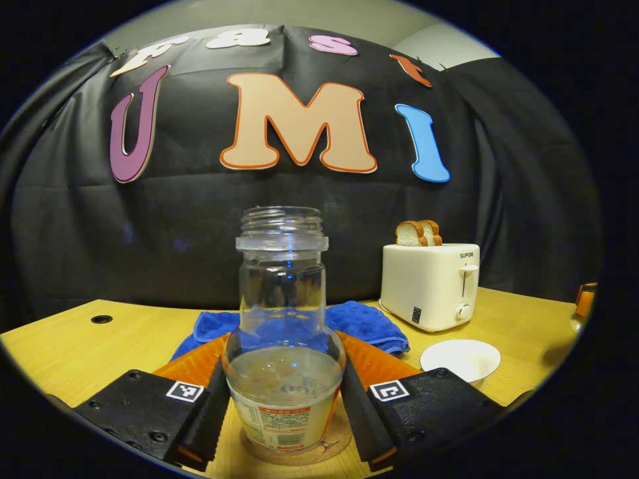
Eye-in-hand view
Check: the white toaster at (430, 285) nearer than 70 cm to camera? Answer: Yep
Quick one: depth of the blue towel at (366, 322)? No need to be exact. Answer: 27 cm
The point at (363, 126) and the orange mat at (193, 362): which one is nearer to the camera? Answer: The orange mat at (193, 362)
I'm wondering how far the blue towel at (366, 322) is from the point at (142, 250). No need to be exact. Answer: 46 cm
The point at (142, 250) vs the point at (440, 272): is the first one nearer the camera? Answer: Nope
